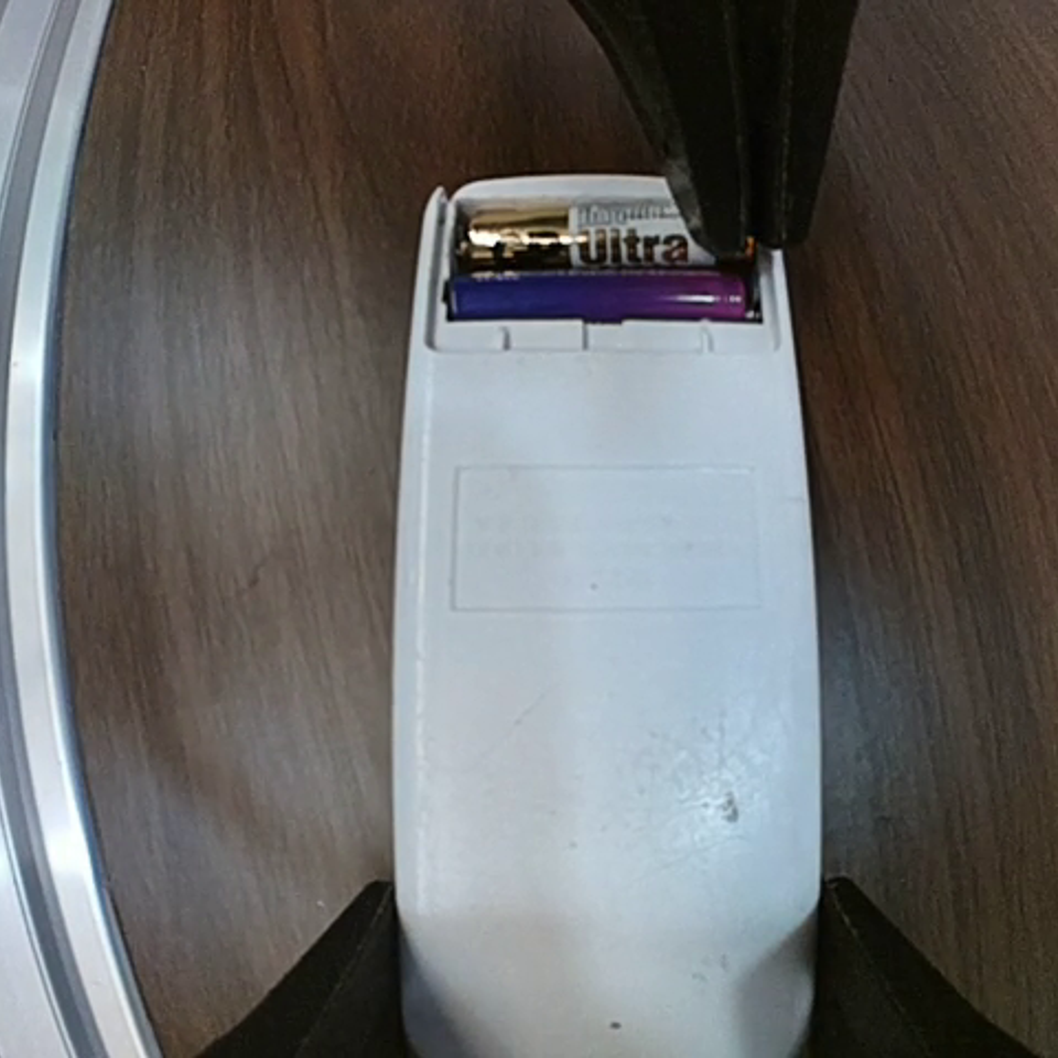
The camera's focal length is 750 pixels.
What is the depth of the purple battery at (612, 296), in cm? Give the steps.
Actual size ≈ 4.1 cm
Endpoints: (450, 299), (745, 294)
Size in pixels = sqrt((745 - 450)^2 + (299 - 294)^2) = 295 px
Distance = focal length * actual size / size in pixels = 750 * 4.1 / 295 = 10.4 cm
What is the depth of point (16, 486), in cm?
10.7
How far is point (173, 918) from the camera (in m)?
0.095
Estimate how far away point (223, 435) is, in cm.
11.0
